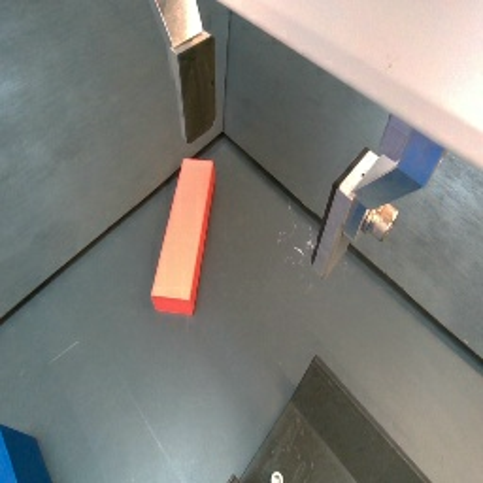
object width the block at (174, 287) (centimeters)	4.1
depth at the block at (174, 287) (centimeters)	29.5
